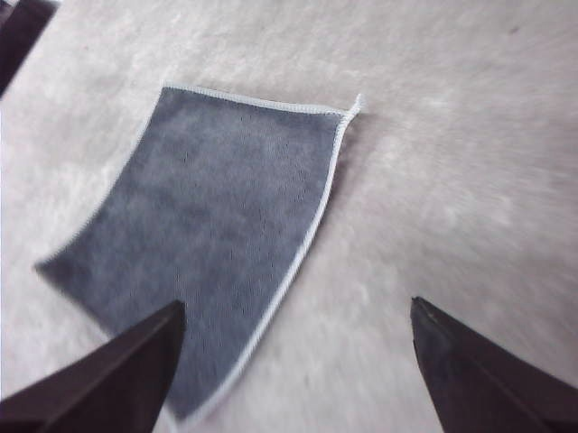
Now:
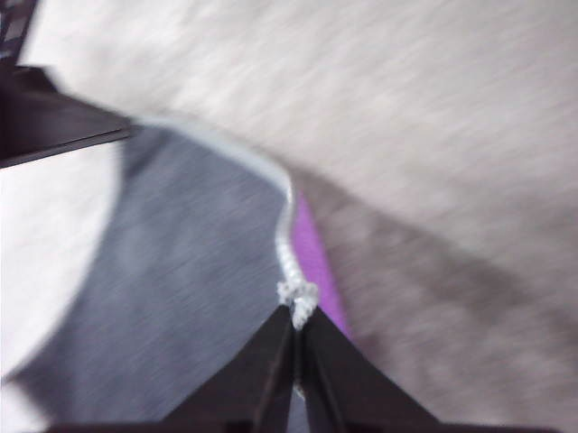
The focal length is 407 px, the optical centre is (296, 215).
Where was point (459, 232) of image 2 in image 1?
[364, 115]
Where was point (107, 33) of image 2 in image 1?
[124, 47]
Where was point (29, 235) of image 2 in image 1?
[28, 194]
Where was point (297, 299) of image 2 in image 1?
moved
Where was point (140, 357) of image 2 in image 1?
[163, 230]
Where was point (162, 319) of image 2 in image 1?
[182, 204]
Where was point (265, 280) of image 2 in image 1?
[262, 161]
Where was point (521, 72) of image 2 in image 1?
[390, 52]
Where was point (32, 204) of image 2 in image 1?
[32, 171]
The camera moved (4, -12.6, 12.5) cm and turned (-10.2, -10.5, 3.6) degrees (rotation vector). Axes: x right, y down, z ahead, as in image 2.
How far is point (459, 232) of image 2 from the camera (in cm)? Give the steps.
Match in image 1: (364, 115)
Lens distortion: small
With the camera's turn undone = (364, 115) rotated by (10.2, 10.5, -3.6) degrees = (442, 19)
Shift in y = 19 - 232 = -213 px
Pixels from centre = 19 - 215 = -196 px
Depth = (focal length * move down - pixels from centre * move ahead) / shift = (407 * (-12.6) - (-196) * 12.5) / (-213) = (-5128.2 - (-2450)) / (-213) = -2678.2 / (-213) = 12.6 cm
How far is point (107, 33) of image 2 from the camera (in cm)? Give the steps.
Match in image 1: (124, 47)
Lens distortion: small
With the camera's turn undone = (124, 47) rotated by (10.2, 10.5, -3.6) degrees = (183, -22)
Shift in x = 183 - 107 = 76 px
Pixels from centre = 183 - 296 = -113 px
Depth = (focal length * move right - pixels from centre * move ahead) / shift = (407 * 4 - (-113) * 12.5) / 76 = (1628 - (-1412.5)) / 76 = 3040.5 / 76 = 40.0 cm
